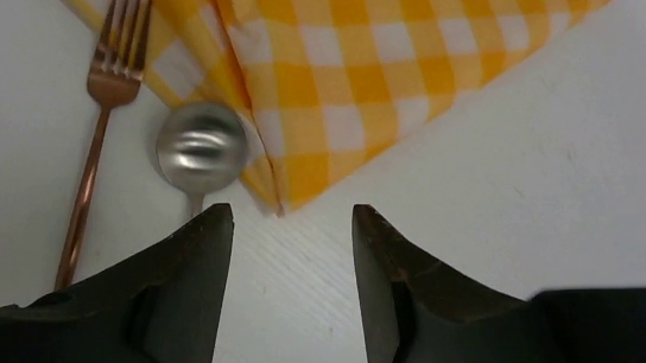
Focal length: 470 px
### Can the hand, opened 7.9 centimetres, get around the spoon? (yes/no)
yes

### Checking: how far is the spoon from my camera right now?
The depth is 24.0 centimetres.

### I'm trying to figure out if the fork or the cloth is closer to the camera. Which?
Going with the fork.

### how far is it the fork seen at (x=114, y=80) to the cloth seen at (x=330, y=2)
Roughly 13.4 centimetres.

